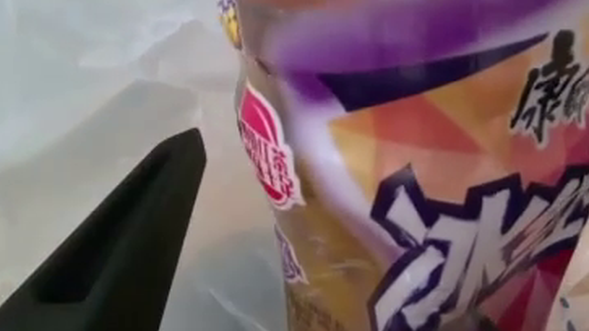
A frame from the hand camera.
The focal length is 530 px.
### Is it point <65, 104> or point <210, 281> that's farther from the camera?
point <210, 281>

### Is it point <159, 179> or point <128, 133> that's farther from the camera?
point <128, 133>

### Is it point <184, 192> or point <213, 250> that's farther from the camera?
point <213, 250>

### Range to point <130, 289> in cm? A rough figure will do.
9cm

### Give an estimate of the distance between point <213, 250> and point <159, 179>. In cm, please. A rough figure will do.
7cm

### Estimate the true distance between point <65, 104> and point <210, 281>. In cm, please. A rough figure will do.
8cm

